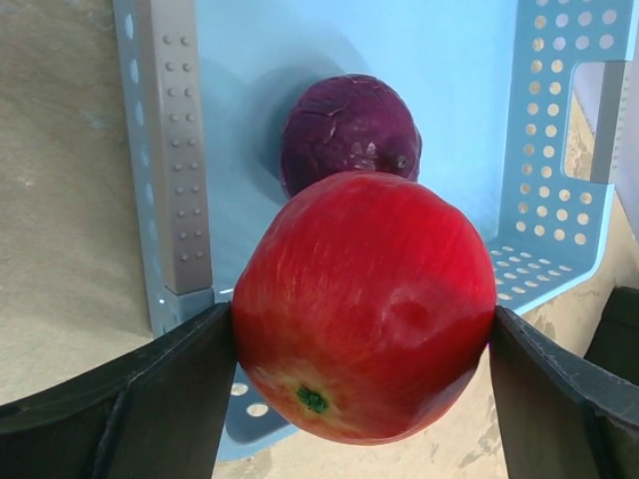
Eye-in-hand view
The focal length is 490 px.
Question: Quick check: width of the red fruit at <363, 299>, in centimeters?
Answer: Roughly 6.7 cm.

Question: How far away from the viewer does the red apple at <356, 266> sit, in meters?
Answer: Roughly 0.115 m.

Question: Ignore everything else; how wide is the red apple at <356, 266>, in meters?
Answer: Roughly 0.067 m.

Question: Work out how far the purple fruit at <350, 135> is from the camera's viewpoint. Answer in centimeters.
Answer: Roughly 20.8 cm.

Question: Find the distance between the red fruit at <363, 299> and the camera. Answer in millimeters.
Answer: Roughly 113 mm.

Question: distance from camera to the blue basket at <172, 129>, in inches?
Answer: Roughly 5.0 in.

